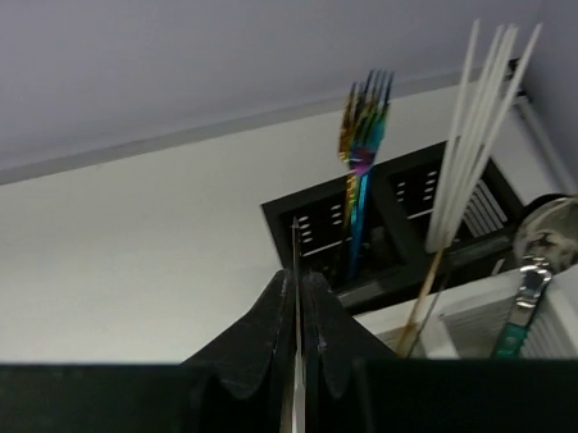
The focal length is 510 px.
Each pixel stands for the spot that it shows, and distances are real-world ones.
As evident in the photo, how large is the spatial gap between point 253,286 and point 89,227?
0.680 feet

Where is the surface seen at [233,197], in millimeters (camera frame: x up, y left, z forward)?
(21, 61, 567)

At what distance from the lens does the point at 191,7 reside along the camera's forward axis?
504 millimetres

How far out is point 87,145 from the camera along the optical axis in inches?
25.20

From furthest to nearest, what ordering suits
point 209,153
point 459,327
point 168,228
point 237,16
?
point 209,153
point 168,228
point 237,16
point 459,327

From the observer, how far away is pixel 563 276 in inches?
18.78

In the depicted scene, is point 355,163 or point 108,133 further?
point 108,133

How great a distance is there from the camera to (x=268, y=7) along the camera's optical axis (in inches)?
20.41

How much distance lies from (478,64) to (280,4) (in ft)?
0.911

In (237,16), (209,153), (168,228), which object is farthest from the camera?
(209,153)

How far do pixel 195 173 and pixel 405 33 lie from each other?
29.2 cm

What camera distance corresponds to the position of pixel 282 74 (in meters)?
0.599

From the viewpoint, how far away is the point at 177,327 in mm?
497

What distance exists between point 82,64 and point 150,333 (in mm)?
294

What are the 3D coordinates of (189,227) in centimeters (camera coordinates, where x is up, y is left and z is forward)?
(-1.2, 10.9, 55.5)

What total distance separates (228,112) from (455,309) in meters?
0.401

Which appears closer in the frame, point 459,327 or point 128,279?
point 459,327

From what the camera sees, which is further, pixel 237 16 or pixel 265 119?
pixel 265 119

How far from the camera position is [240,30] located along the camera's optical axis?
53.7cm

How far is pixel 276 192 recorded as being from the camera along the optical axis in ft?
1.847

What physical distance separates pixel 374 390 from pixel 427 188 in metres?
0.421

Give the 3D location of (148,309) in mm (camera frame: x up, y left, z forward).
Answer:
(-93, 142, 511)

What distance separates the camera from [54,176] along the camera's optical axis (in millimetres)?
617
